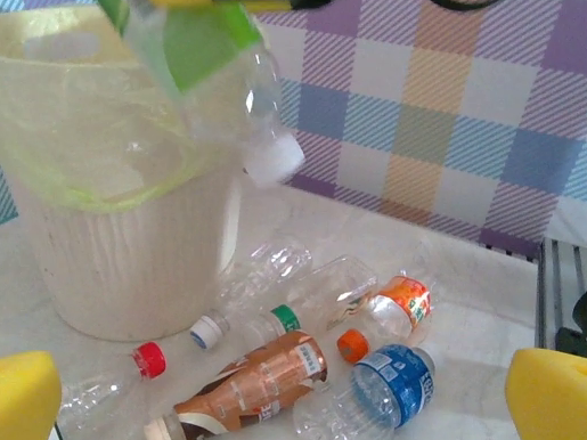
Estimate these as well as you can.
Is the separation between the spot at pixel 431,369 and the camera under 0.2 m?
no
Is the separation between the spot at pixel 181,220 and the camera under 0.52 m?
yes
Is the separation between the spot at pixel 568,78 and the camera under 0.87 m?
yes
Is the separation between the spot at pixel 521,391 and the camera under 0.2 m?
yes
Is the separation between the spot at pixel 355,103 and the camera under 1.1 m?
yes
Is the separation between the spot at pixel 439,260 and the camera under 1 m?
yes
